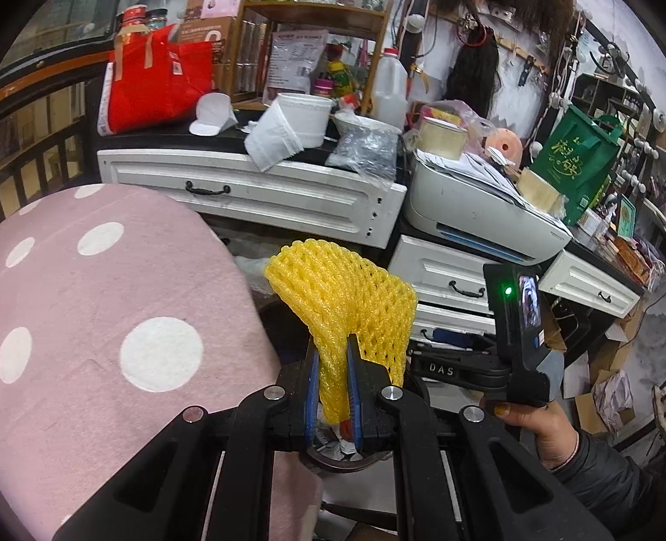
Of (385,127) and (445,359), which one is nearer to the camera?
(445,359)

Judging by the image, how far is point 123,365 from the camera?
14.4 cm

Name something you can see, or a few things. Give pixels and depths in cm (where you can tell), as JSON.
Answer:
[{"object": "counter", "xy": [236, 142], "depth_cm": 44.8}, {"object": "yellow foam fruit net", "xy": [342, 297]}, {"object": "red bag", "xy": [156, 81], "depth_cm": 37.2}, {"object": "printer", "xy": [484, 211], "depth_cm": 43.5}]

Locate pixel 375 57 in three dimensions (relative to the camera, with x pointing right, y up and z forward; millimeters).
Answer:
(93, 467, 435)

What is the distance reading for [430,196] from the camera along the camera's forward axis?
1.475 ft

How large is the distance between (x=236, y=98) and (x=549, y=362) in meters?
0.766

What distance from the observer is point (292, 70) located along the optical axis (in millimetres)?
508

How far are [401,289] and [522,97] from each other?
37.87 inches

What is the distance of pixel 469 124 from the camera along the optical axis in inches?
19.75

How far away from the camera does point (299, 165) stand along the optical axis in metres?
0.458

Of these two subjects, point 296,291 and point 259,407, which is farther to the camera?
point 296,291

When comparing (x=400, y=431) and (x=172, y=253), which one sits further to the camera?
(x=172, y=253)

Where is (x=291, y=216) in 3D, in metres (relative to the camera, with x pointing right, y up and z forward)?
(-0.085, 0.110, 0.529)

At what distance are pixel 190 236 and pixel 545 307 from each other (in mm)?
1266

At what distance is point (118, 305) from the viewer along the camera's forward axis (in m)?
0.179

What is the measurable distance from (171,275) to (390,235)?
0.455 metres

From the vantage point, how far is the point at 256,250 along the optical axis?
67.0 cm

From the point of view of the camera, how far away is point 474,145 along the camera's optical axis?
581 mm
